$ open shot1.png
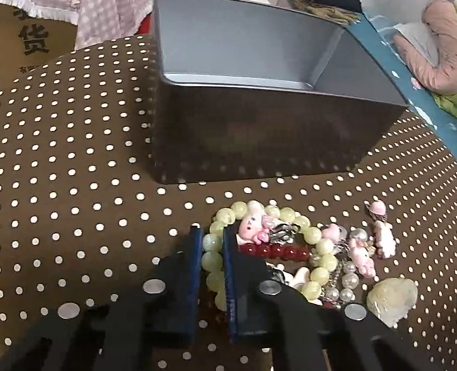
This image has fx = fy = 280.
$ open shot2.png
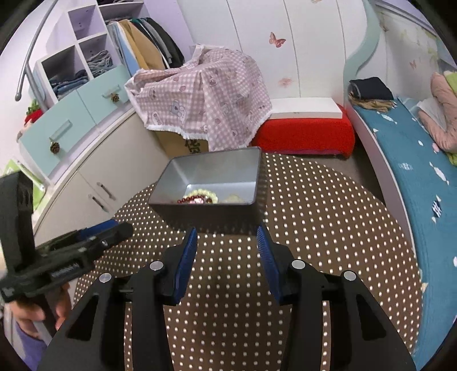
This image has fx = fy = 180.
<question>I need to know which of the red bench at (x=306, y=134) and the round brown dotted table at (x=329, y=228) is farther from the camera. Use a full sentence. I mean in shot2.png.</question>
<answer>Depth comparison of the red bench at (x=306, y=134) and the round brown dotted table at (x=329, y=228): the farther is the red bench.</answer>
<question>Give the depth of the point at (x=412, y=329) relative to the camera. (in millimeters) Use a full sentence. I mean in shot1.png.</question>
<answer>Along the camera's viewing axis, the point at (x=412, y=329) is 136 mm out.</answer>
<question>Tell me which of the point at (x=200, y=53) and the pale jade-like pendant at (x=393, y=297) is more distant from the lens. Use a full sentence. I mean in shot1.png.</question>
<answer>Of the point at (x=200, y=53) and the pale jade-like pendant at (x=393, y=297), the one sitting further away is the point at (x=200, y=53).</answer>
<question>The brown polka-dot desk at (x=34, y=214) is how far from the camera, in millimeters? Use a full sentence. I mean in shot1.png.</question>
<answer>The brown polka-dot desk at (x=34, y=214) is at a depth of 118 mm.</answer>
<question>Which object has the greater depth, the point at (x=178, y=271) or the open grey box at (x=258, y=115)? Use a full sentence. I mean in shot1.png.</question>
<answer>Checking the point at (x=178, y=271) against the open grey box at (x=258, y=115), the farther from the camera turns out to be the open grey box at (x=258, y=115).</answer>
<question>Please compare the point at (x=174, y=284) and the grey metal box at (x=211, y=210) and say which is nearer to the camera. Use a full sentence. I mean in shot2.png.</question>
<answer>In the comparison between the point at (x=174, y=284) and the grey metal box at (x=211, y=210), the closer to the camera is the point at (x=174, y=284).</answer>
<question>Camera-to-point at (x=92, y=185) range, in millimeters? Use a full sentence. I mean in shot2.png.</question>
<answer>From where the picture was taken, the point at (x=92, y=185) is about 623 mm away.</answer>
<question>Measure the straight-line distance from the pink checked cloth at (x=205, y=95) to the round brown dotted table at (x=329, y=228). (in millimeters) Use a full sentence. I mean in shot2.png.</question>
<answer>Measured point to point, the pink checked cloth at (x=205, y=95) and the round brown dotted table at (x=329, y=228) are 673 mm apart.</answer>
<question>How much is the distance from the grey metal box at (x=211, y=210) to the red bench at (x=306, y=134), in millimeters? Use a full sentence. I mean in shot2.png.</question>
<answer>The actual distance between the grey metal box at (x=211, y=210) and the red bench at (x=306, y=134) is close to 1135 mm.</answer>
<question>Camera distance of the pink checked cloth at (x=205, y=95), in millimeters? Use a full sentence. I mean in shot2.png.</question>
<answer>The camera depth at the pink checked cloth at (x=205, y=95) is 652 mm.</answer>
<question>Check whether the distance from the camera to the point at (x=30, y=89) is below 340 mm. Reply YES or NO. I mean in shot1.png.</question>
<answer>YES</answer>
